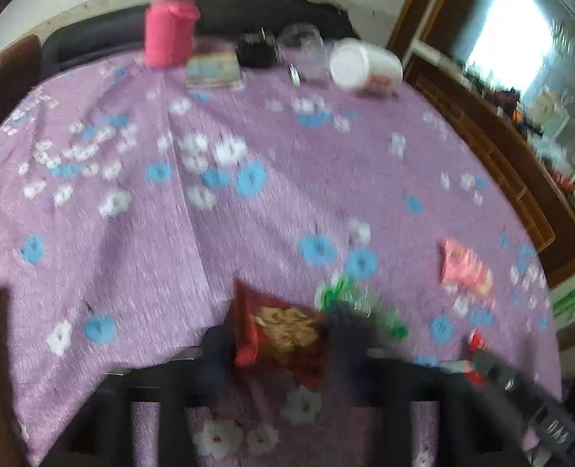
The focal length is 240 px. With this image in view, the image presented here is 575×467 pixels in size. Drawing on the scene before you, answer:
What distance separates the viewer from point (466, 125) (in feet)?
2.348

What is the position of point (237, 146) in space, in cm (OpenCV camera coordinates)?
(-3.8, -6.8, 17.9)

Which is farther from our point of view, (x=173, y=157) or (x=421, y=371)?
(x=173, y=157)

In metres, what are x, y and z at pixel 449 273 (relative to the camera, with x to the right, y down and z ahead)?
(0.134, 0.032, 0.166)

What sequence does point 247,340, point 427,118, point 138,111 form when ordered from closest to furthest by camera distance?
point 247,340 → point 138,111 → point 427,118

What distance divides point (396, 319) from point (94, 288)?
0.628ft

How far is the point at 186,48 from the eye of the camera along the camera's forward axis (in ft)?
0.906

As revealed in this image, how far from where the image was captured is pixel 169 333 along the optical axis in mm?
111

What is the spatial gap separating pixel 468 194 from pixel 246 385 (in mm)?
330

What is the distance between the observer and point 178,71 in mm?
274

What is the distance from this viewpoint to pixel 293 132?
0.230m

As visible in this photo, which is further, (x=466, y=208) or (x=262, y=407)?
(x=466, y=208)

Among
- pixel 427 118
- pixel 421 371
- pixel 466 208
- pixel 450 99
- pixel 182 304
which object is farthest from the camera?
pixel 450 99

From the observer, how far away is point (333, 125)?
25.7 cm

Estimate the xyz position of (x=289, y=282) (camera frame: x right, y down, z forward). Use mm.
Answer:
(1, 29, 145)

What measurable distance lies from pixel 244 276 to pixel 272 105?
0.691 feet

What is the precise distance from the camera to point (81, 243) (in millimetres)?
118

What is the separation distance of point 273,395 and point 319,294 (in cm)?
6.6

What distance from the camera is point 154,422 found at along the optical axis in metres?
0.082

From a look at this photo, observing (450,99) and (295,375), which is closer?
(295,375)

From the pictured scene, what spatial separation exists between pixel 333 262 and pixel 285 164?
0.090 metres

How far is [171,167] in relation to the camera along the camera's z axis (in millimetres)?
165

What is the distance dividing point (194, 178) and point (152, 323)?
105 mm
